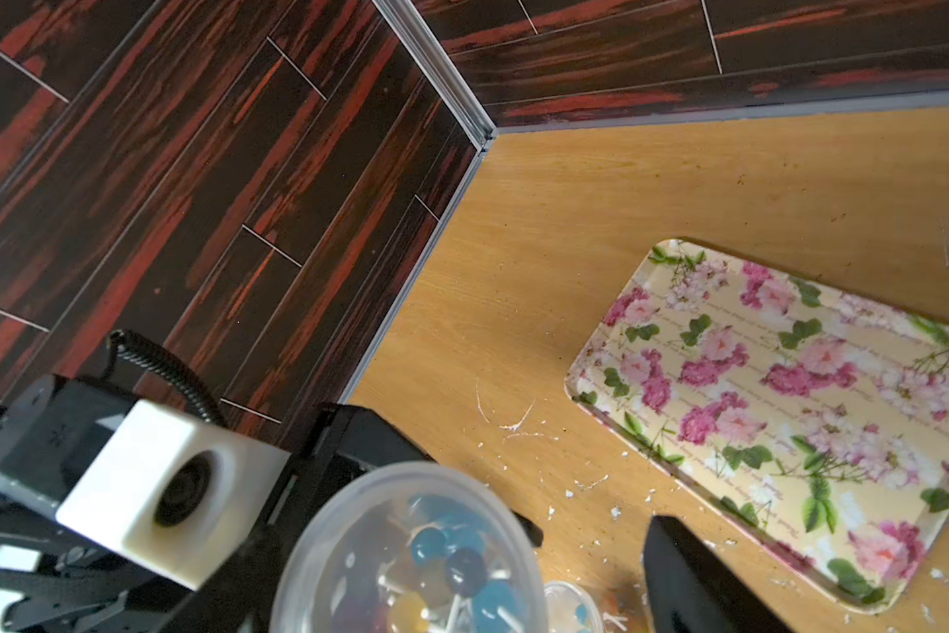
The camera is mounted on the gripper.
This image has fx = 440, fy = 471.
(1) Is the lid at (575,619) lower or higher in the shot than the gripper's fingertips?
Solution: lower
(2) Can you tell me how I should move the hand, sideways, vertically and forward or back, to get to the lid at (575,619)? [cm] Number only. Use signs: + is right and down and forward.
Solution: +8.0, +24.2, +12.1
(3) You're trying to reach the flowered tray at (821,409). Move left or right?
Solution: right
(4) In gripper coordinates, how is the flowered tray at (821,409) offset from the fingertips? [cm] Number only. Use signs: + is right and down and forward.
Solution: +30.2, +16.0, +23.1
